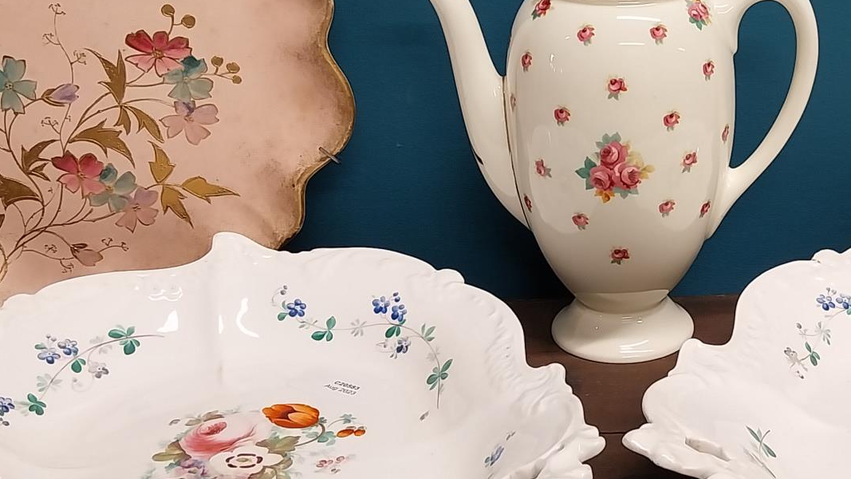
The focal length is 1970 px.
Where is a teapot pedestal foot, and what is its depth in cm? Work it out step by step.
Pixel: (624, 327)
Opposite edges: (552, 329), (693, 325)
Size in pixels = √((693 − 552)² + (329 − 325)²) = 141 px
Actual size ≈ 5.7 cm
Distance = focal length × actual size ÷ size in pixels = 1970 × 5.7 ÷ 141 = 79.6 cm
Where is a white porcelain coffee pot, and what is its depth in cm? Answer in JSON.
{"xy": [617, 120], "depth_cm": 74.4}
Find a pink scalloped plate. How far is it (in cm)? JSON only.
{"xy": [55, 45], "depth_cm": 80.7}
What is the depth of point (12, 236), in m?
0.821
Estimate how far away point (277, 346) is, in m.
0.779
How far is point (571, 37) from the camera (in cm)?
74.1
